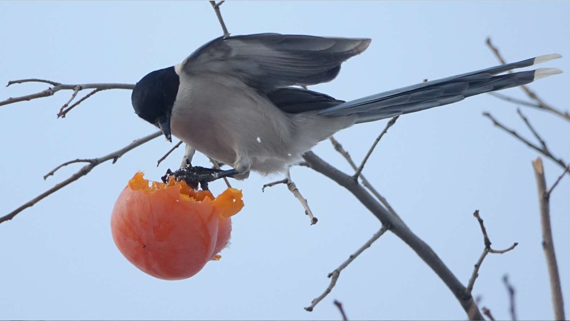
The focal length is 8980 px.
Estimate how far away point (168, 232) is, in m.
6.625
